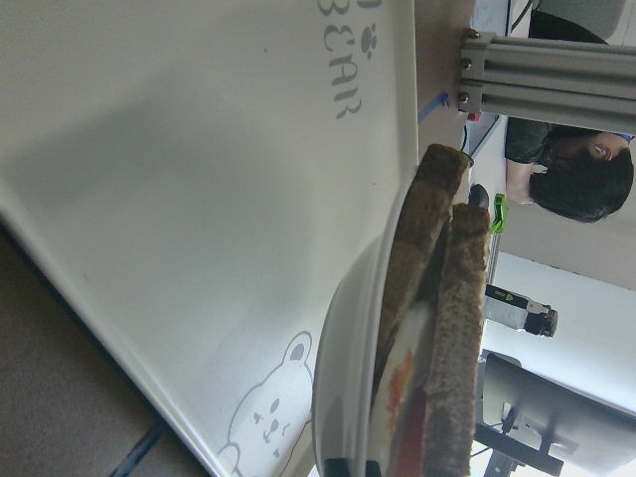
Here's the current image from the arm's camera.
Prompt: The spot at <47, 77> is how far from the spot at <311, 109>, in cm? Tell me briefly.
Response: Approximately 14.3 centimeters.

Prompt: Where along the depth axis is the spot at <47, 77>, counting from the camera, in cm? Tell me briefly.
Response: That's 14.1 centimeters.

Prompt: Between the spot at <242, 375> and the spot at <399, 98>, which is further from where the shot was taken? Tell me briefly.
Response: The more distant is the spot at <399, 98>.

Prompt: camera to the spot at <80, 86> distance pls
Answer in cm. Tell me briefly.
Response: 15.0 centimeters or so.

